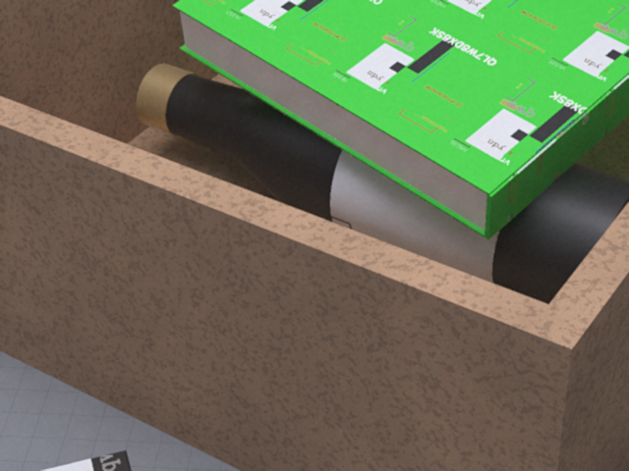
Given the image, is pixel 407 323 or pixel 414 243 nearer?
pixel 407 323

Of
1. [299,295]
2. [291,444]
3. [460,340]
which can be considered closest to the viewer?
[460,340]

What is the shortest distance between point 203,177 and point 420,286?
0.086 m

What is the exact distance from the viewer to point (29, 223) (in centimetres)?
47.9

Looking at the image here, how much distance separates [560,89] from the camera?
0.517m

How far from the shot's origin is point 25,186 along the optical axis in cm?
46.8

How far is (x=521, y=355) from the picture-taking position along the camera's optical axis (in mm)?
374

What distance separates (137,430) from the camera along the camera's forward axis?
19.97 inches

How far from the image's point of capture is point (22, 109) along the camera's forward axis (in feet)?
1.518

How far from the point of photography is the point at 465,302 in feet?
1.239

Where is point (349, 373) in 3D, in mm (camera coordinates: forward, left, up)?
(422, -11, -43)

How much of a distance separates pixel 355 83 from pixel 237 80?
6.3 cm

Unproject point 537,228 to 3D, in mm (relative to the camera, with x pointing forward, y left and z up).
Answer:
(510, -84, 3)

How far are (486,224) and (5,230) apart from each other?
17.5 cm

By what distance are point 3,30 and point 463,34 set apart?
0.188 metres

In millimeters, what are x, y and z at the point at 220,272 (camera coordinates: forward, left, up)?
(431, 30, -12)

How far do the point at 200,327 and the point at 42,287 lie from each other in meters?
0.077

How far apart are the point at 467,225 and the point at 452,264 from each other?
37mm

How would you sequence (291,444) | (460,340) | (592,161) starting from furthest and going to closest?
(592,161)
(291,444)
(460,340)

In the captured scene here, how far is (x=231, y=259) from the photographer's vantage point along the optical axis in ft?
1.392

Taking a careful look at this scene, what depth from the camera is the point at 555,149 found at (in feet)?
1.652

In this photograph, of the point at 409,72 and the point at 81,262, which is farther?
the point at 409,72
